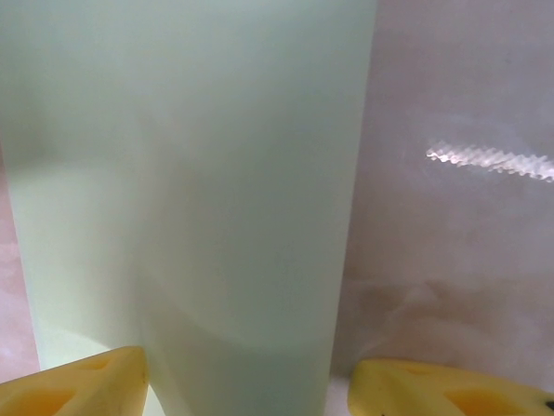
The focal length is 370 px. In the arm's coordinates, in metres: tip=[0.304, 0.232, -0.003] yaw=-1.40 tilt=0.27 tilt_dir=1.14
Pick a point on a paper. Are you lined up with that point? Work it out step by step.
Paper: at (182, 184)
Where the gripper would land: (259, 363)
Offset right in the picture ≈ -0.013 m
Offset up in the picture ≈ 0.048 m
Picture right, in the arm's axes = (cos(yaw), sin(yaw)) = (cos(-1.40), sin(-1.40)) = (0.170, -0.985)
Picture up, in the arm's axes = (-sin(yaw), cos(yaw)) = (0.985, 0.170)
Move = offset right × picture right + offset up × picture up = -0.013 × (0.170, -0.985) + 0.048 × (0.985, 0.170) = (0.045, 0.021) m
Target = tip + move = (0.304, 0.232) + (0.045, 0.021) = (0.349, 0.253) m
Distance to move = √(0.045² + 0.021²) = 0.050 m
Lined up (within 0.02 m)? 0.050 ≥ 0.02, so no
